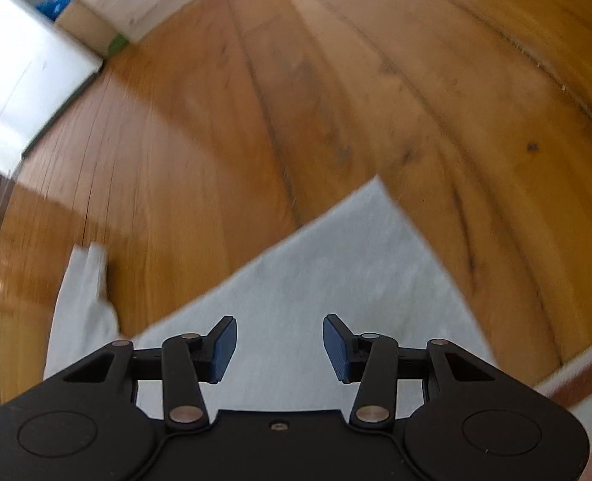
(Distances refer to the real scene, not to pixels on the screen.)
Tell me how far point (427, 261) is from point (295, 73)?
0.815ft

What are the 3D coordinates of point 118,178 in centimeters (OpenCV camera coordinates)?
(-26.5, -9.5, 41.3)

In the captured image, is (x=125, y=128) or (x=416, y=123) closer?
(x=416, y=123)

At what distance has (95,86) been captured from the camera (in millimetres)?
745

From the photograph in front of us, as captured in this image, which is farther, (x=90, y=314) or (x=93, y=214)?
(x=93, y=214)

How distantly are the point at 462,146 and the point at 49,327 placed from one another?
23.48 inches

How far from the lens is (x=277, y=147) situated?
28.2cm

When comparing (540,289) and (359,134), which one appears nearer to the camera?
(540,289)

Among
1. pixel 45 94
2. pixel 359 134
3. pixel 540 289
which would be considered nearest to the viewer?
pixel 540 289

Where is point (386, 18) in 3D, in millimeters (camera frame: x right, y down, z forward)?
(108, -255, 286)

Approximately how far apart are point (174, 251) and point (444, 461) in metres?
0.295

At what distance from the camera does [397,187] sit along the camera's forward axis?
0.214 meters

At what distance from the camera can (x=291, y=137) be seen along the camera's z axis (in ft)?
0.914

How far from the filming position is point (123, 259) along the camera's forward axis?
1.091ft

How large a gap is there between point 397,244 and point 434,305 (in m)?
0.046

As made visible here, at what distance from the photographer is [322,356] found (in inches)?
7.46

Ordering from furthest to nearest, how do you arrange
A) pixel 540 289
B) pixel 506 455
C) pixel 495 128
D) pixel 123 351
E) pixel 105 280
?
pixel 105 280
pixel 495 128
pixel 540 289
pixel 123 351
pixel 506 455

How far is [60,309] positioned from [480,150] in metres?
0.485

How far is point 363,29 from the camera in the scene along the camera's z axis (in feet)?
0.966

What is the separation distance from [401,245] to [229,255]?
14.1cm

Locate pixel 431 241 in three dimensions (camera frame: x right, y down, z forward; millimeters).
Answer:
(88, 1, 190)

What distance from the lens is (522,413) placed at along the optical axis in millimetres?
47

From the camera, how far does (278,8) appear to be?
1.306ft
